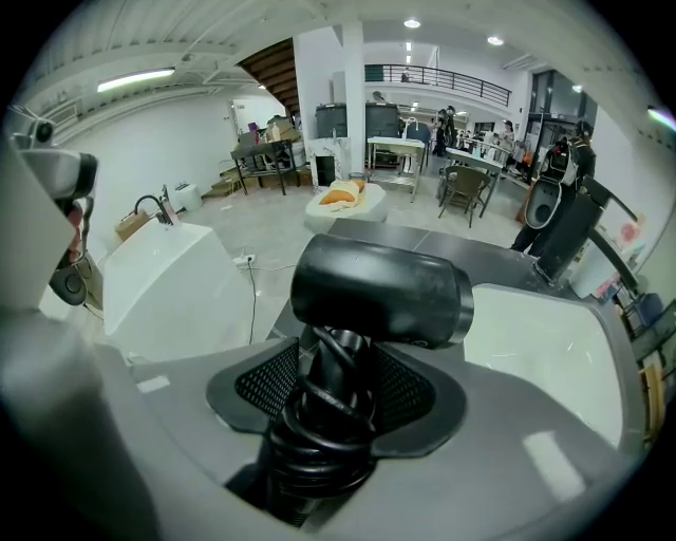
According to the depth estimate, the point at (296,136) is 8 ft from the camera.
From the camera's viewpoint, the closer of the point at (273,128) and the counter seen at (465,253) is the counter seen at (465,253).
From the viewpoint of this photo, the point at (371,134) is 6 ft away.
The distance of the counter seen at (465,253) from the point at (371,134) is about 9 ft.
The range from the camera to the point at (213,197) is 10 ft.
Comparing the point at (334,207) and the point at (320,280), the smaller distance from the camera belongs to the point at (320,280).
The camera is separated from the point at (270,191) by 9 ft.
